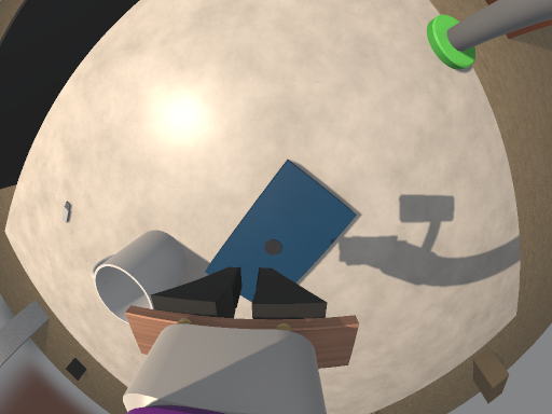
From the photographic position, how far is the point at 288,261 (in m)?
0.284

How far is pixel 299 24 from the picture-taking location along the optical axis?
9.12 inches

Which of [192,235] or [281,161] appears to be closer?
[281,161]

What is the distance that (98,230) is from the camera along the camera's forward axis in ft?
1.032

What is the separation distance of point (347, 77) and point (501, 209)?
0.372m

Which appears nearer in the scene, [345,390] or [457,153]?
[457,153]

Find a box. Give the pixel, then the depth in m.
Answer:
[286, 222], 0.271 m

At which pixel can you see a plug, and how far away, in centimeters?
[66,211], 30.1 centimeters

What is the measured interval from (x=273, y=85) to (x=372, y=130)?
0.447 feet

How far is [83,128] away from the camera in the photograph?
0.271m

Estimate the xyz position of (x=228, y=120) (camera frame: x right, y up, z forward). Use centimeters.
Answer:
(-5.9, 10.7, 26.8)

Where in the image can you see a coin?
[273,247]

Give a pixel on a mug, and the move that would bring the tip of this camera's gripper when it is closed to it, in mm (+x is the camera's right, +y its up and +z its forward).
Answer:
(146, 265), offset (-135, -27, 104)

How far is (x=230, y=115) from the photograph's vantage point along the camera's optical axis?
267mm

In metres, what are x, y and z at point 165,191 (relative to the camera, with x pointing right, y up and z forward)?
(-0.152, 0.022, 0.294)

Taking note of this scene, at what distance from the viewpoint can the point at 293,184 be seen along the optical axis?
0.259 m

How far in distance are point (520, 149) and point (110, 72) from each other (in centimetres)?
203.9

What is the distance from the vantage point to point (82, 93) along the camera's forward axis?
255mm

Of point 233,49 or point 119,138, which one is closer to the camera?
point 233,49

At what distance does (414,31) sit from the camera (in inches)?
8.74

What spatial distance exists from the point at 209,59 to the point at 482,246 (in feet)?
1.765
